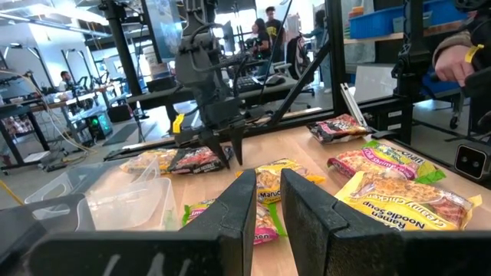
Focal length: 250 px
Work out how far the gripper fingertips are from the yellow packet at (268, 172). A rough figure will do.
313 millimetres.
